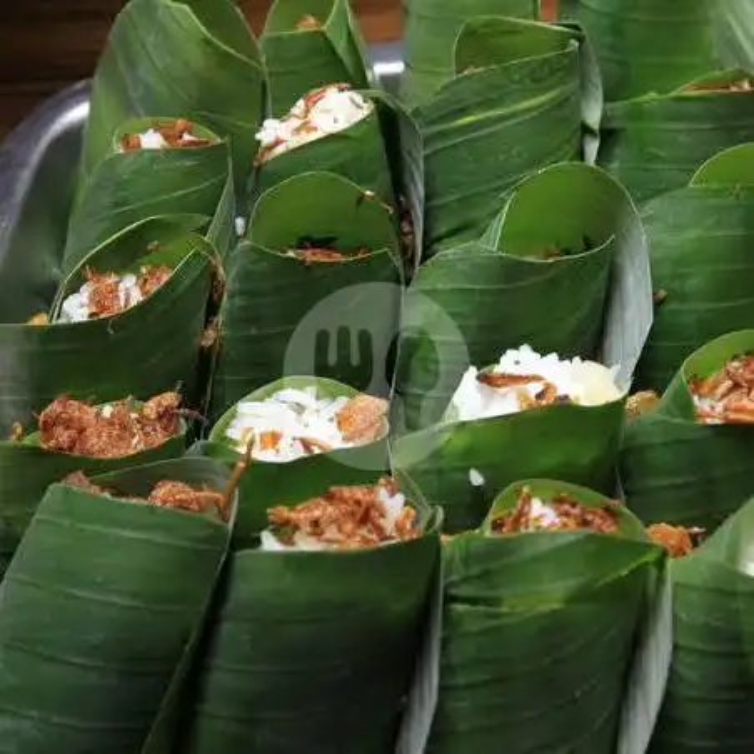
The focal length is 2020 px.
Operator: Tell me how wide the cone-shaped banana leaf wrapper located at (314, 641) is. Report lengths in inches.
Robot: 3.0 inches.
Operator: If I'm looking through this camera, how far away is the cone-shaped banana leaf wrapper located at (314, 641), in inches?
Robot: 27.4 inches.
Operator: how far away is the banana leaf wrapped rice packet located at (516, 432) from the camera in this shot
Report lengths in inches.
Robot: 29.3 inches.
